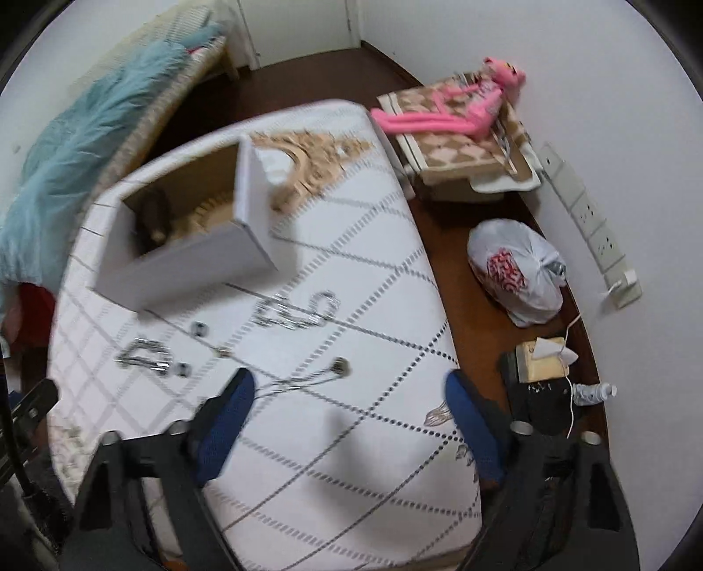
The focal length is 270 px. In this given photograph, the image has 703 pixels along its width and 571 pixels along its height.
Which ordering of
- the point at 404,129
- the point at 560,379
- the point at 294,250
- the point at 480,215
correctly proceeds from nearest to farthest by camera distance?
the point at 294,250 → the point at 560,379 → the point at 404,129 → the point at 480,215

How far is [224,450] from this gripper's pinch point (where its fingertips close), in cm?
7.3

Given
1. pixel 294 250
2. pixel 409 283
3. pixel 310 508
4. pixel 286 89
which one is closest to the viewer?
pixel 310 508

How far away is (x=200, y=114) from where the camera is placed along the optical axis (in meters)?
1.29

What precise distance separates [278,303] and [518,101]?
0.82 m

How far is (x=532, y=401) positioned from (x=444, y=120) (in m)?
0.79

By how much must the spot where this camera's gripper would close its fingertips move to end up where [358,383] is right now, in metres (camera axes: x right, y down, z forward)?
(0.005, 0.025, 0.059)

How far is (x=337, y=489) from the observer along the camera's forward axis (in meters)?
0.16

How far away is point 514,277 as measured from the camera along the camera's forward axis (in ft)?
1.61

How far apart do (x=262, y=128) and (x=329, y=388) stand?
1.201ft

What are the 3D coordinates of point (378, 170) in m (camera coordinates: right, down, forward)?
(0.030, -0.138, 0.268)

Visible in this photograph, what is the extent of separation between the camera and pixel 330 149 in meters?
0.29

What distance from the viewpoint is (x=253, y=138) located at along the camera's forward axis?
32.2 centimetres

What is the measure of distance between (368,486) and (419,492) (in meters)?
0.04

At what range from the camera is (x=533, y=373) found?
495mm

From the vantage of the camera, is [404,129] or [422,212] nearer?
[404,129]

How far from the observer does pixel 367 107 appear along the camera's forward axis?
41.95 inches

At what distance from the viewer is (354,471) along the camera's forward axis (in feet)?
0.54

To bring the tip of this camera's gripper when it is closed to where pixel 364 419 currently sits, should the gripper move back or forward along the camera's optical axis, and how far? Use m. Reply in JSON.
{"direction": "forward", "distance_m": 0.049}

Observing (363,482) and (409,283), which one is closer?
(363,482)

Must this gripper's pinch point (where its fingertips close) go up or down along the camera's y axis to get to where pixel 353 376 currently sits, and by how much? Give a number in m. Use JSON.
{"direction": "down", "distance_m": 0.020}

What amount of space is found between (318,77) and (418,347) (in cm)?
182.4

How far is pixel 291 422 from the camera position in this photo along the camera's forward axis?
0.18 meters

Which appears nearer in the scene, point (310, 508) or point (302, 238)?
point (310, 508)

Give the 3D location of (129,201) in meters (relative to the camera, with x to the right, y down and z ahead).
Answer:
(-0.256, -0.113, 0.223)

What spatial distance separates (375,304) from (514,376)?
0.54m

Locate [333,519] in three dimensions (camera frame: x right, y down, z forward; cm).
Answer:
(-1.2, 16.1, 14.9)
